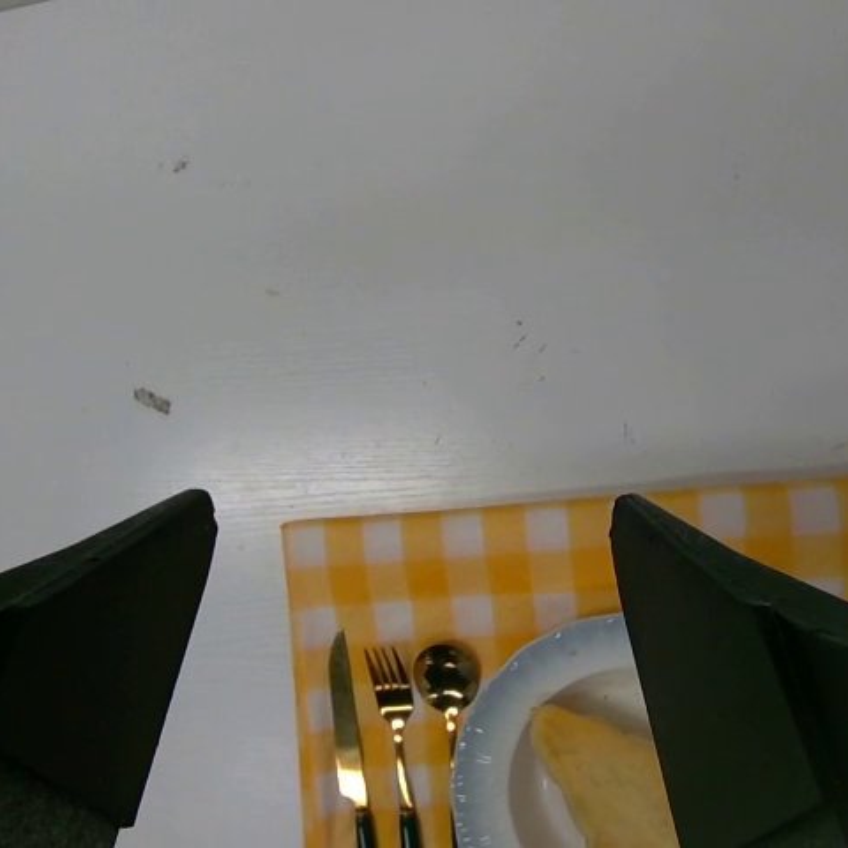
- How far to the side of the end effector does the long bread at pixel (x=606, y=776) lie (centimetres)? No need to be exact.
= right: 10
- My fingers vs the white plate at pixel (x=500, y=742): how far apart, left to right (centimetres)? No need to be exact.
= right: 4
- Looking at the gripper, is the yellow checked placemat at pixel (x=562, y=548) off to its left or its right?
= right
- how far do I still have to push forward to be even with the white plate at pixel (x=500, y=742)
(Unit: centimetres) No need to be exact. Leave out the unit.
= 3
